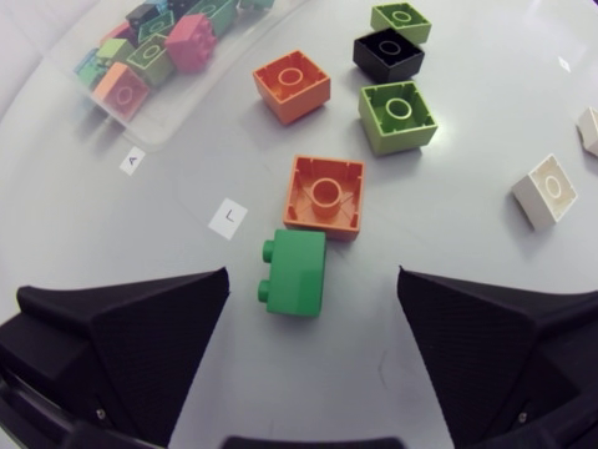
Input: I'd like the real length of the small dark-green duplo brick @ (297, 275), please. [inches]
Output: 1.2 in
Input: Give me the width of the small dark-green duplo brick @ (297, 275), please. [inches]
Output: 0.8 in
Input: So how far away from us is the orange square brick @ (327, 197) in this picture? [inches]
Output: 5.0 in
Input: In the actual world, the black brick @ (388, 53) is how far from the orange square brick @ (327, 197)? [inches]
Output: 3.8 in
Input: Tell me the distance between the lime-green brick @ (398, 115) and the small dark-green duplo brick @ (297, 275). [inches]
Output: 3.8 in
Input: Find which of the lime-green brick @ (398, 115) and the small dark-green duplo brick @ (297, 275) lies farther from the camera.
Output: The lime-green brick
